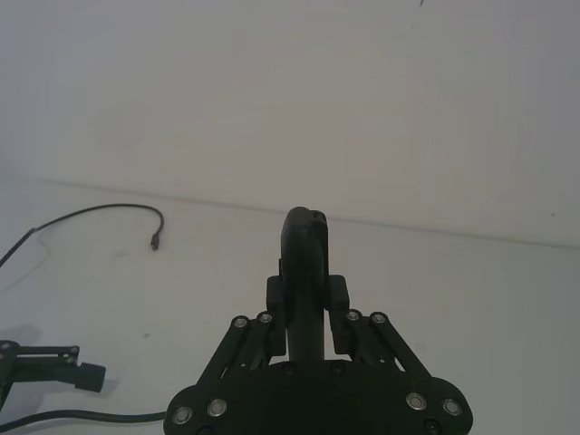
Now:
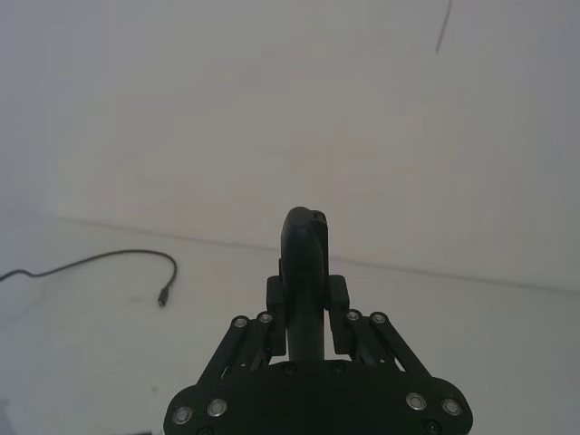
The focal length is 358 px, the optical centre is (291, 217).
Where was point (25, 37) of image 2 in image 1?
out of view
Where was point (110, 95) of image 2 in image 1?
[85, 42]
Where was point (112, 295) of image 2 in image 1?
[101, 246]
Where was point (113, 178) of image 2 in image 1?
[93, 132]
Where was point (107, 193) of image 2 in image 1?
[87, 148]
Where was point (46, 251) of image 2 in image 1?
[28, 206]
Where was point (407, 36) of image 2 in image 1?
out of view
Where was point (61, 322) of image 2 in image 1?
[50, 271]
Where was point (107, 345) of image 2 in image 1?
[99, 291]
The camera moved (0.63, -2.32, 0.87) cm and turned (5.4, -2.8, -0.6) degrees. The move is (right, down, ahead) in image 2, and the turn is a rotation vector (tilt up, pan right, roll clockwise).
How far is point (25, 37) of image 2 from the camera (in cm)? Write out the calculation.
Match in image 1: out of view, so can't triangulate
Depth: about 60.4 cm
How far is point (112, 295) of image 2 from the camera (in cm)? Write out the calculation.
Match in image 1: (101, 246)
Lens distortion: small
Without the rotation = (101, 246) rotated by (-5.4, 2.8, 0.6) degrees = (120, 277)
Disparity in y = 277 - 295 = -18 px
Pixels from centre = 277 - 217 = 60 px
Depth = (focal length * move down - pixels from centre * move ahead) / disparity = (358 * (-2.32) - 60 * 0.87) / (-18) = (-830.56 - 52.2) / (-18) = -882.76 / (-18) = 49.0 cm
